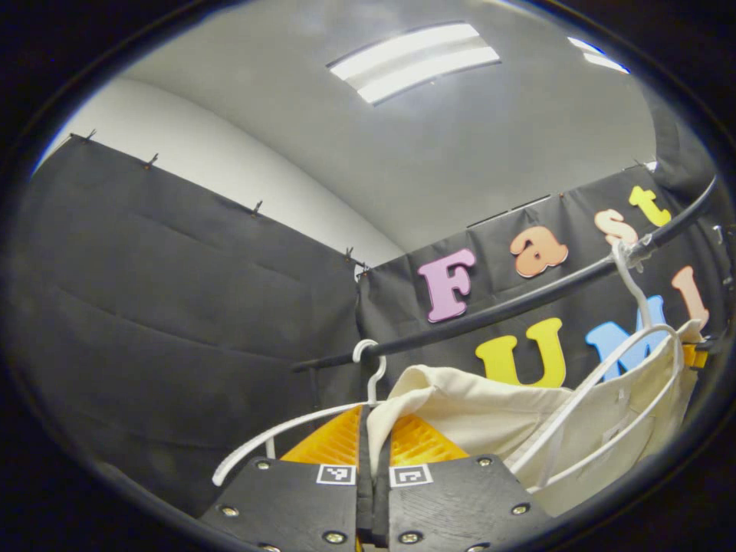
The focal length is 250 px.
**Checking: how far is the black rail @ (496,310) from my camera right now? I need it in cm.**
21.3 cm

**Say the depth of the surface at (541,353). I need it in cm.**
61.4 cm

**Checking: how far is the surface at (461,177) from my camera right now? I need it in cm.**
213.0 cm

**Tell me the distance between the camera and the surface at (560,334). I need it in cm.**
59.7 cm

